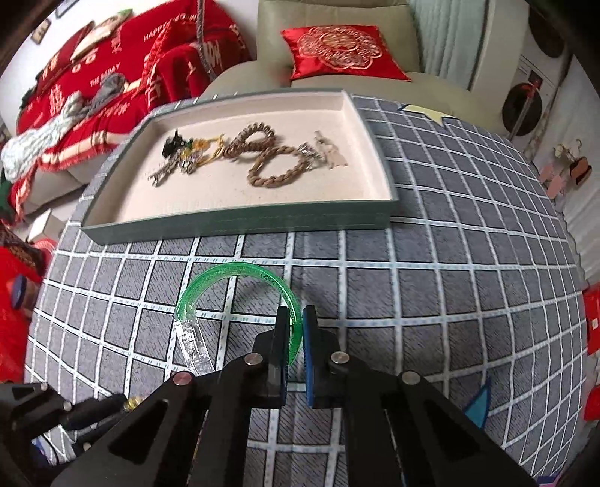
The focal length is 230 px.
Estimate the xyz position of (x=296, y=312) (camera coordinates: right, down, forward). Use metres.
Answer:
(0.001, 0.031, 0.124)

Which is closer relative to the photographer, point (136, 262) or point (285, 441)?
point (285, 441)

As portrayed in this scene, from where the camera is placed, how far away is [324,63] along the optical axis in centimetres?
55.5

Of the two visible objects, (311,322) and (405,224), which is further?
(405,224)

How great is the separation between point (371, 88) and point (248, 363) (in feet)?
2.345

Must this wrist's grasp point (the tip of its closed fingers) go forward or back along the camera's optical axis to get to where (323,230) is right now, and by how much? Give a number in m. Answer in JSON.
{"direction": "forward", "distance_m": 0.047}

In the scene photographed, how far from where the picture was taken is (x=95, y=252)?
0.183m

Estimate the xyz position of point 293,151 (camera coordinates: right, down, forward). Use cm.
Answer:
(-0.1, -10.5, 21.6)

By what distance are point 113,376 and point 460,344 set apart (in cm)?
27.2

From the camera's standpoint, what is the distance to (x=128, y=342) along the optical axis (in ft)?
0.460

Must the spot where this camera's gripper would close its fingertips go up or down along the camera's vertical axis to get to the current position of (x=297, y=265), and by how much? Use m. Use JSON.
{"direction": "up", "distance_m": 0.030}

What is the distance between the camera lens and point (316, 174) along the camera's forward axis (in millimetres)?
206

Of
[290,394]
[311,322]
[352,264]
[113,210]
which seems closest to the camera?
[311,322]

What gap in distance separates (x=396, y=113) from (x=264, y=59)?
887 mm

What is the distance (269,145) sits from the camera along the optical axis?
0.719ft

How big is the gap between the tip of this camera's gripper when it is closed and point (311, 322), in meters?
0.026

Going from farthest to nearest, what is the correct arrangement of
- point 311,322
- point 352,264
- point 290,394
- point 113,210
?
point 113,210 > point 352,264 > point 290,394 > point 311,322

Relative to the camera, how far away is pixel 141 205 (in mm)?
203

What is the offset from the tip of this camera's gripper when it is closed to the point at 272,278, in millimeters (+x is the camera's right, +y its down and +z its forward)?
(-13, -23, 3)

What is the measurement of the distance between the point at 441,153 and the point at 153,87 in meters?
0.881

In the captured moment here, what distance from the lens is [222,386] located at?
6.3 cm

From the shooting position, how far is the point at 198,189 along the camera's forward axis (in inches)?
8.05

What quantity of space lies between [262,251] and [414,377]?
0.445ft

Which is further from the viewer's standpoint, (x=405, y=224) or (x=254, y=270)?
(x=405, y=224)

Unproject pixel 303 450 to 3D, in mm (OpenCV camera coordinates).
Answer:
(6, 121, 105)

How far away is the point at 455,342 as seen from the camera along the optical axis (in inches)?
5.12

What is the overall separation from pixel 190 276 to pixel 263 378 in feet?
0.395
